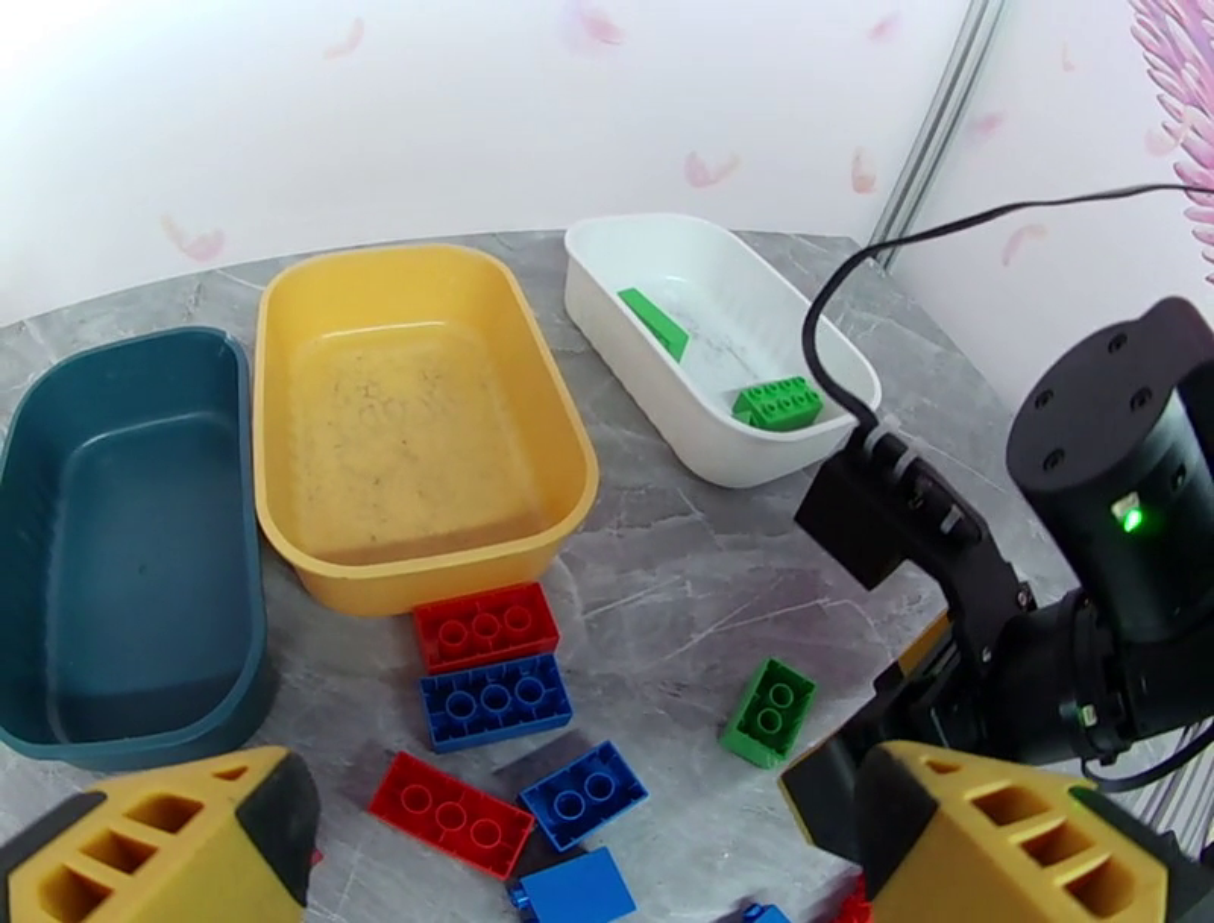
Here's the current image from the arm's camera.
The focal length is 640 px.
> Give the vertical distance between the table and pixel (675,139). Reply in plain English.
Its height is 10.1 centimetres.
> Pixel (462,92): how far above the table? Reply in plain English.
Its height is 13.8 centimetres.
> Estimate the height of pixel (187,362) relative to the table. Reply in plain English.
It's 4.6 centimetres up.
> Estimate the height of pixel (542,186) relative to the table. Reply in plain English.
It's 4.4 centimetres up.
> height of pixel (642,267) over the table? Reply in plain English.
Its height is 2.0 centimetres.
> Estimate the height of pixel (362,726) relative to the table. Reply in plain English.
It's 0.0 centimetres up.
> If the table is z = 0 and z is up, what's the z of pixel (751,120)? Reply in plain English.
Its height is 13.3 centimetres.
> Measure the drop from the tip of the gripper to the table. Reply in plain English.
The drop is 19.7 centimetres.
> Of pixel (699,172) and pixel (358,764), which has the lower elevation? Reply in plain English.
It's pixel (358,764).
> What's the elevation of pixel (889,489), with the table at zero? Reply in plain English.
Its height is 16.2 centimetres.
